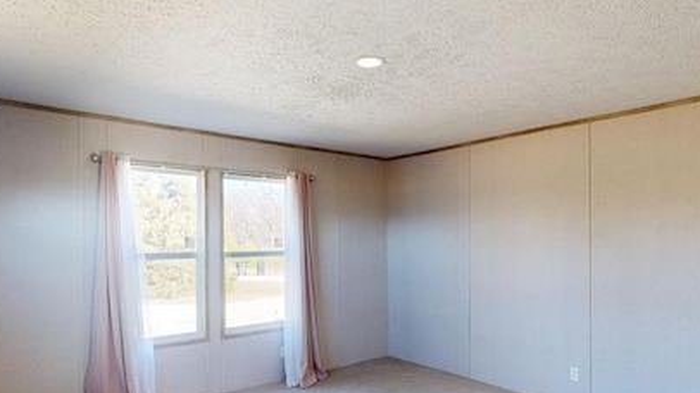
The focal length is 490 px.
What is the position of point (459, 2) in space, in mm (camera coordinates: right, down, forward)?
(473, -822, 2168)

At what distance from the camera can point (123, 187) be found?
4.12m

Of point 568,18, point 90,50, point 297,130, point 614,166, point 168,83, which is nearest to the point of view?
point 568,18

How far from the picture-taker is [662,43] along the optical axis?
2556 mm

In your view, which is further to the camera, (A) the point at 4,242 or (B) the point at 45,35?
(A) the point at 4,242

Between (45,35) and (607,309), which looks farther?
(607,309)

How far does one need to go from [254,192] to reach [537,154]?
276cm

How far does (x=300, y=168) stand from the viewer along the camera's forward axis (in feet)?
17.6

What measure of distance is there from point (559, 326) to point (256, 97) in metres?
3.16

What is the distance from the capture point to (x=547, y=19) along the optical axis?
2307 mm

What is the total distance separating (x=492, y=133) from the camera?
472 centimetres

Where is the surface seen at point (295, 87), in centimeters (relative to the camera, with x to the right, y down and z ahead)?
(-35, -71, 334)

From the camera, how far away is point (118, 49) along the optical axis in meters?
2.73

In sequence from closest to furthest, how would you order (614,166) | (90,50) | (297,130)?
(90,50) < (614,166) < (297,130)

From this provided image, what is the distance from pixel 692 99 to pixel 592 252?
1.34 m

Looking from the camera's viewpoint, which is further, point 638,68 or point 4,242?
point 4,242

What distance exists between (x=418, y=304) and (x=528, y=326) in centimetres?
145

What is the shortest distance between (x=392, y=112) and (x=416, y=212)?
78.1 inches

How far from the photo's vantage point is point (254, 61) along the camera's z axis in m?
2.88

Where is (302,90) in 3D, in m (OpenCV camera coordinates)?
(-0.31, -0.70, 3.41)

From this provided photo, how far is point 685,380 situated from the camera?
335 cm

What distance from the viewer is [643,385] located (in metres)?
3.58

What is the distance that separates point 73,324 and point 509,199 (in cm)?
392
